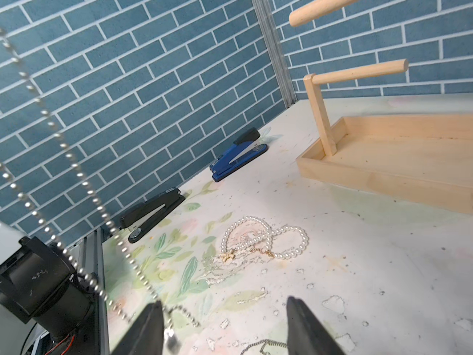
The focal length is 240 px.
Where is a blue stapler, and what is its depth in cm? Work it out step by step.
Pixel: (245, 150)
Edges: (211, 170), (256, 140)
Span in the image = √((256 − 211)² + (170 − 140)²) = 54 px
Actual span ≈ 13.4 cm
Depth = focal length × actual span ÷ span in the image = 240 × 13.4 ÷ 54 = 59.6 cm
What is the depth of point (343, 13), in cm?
59.1
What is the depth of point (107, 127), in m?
0.650
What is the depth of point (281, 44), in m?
0.800
